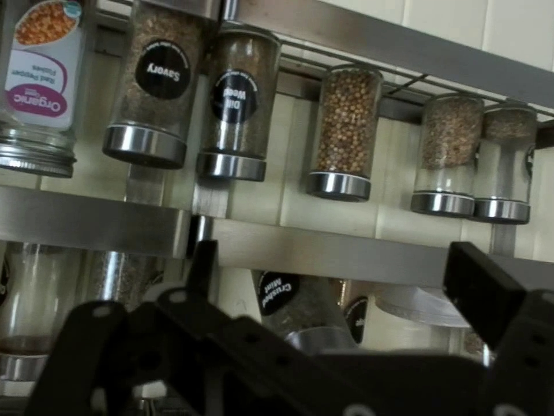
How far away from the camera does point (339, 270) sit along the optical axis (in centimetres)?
23.5

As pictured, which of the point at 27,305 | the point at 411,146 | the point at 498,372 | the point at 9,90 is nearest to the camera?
the point at 498,372

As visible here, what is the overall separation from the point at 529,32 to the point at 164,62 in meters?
0.360

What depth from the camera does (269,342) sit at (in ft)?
0.295

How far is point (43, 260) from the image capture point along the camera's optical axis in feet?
0.735

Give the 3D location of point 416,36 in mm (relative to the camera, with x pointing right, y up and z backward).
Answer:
(82, 101, -258)

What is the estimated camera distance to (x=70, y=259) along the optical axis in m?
0.235

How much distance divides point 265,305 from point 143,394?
0.120 metres

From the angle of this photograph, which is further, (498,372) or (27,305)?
(27,305)

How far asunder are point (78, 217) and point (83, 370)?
0.120 metres

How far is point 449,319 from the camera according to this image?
26.2 centimetres

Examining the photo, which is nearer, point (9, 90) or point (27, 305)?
point (9, 90)

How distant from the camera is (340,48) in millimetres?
242

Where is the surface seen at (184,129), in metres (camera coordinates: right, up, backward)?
(-0.051, 0.043, -0.231)

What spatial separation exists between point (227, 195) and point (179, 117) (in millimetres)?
84

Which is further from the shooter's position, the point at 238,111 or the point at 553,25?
the point at 553,25

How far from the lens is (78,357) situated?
0.289ft

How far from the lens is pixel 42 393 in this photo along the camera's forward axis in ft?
0.258

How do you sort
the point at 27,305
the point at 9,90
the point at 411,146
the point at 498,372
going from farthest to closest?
1. the point at 411,146
2. the point at 27,305
3. the point at 9,90
4. the point at 498,372

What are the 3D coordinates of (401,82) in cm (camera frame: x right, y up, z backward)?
(9.3, 9.4, -32.6)

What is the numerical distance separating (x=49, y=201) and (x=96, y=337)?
4.47 inches

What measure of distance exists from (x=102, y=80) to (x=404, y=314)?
24.6 centimetres

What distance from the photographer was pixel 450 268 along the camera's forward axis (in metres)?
0.160
